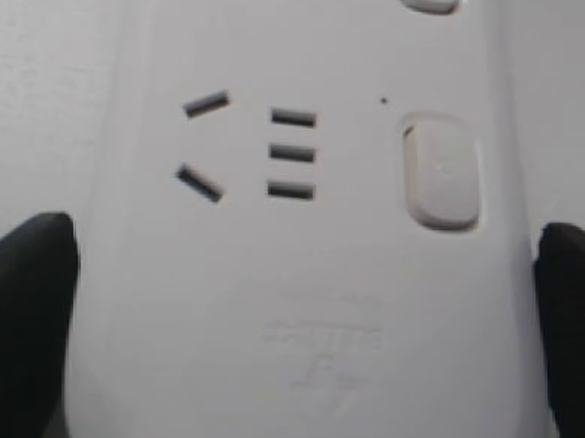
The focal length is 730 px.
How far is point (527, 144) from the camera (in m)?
0.15
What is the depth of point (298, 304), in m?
0.09
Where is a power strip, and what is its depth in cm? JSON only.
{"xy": [305, 328], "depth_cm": 9.0}
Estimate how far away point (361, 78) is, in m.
0.11
